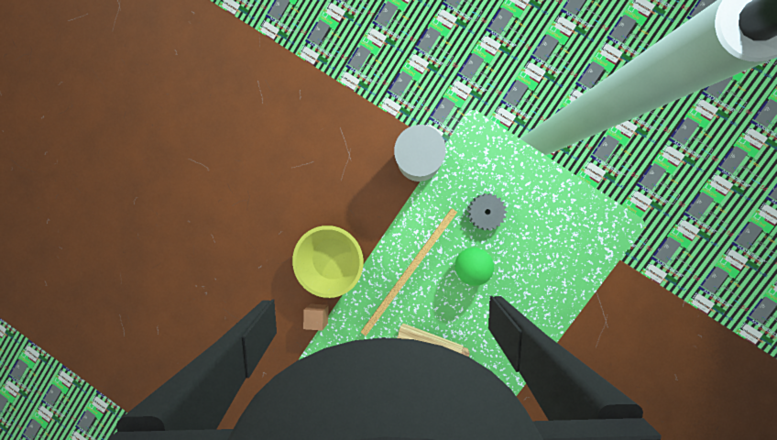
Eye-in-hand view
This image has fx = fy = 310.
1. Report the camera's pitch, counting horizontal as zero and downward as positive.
85 deg
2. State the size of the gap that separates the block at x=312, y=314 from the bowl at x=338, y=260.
0.02 m
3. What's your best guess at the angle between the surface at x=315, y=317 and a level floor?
0 deg
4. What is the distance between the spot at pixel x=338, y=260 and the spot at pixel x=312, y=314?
0.07 m
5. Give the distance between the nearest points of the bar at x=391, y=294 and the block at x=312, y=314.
0.05 m
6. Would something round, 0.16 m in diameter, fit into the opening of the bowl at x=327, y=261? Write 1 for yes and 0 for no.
0
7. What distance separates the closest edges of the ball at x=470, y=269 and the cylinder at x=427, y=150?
0.10 m
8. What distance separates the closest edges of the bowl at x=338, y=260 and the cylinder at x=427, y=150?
0.10 m
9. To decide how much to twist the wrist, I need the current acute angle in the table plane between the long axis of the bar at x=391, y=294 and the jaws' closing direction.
53 deg
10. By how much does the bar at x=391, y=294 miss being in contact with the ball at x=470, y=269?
0.03 m
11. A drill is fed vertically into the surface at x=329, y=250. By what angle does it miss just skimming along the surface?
90 deg
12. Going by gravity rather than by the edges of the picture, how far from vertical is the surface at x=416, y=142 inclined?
90 deg
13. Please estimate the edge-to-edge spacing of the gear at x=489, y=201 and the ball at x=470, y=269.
0.02 m
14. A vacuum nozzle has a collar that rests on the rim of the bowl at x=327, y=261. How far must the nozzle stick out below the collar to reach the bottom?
0.02 m
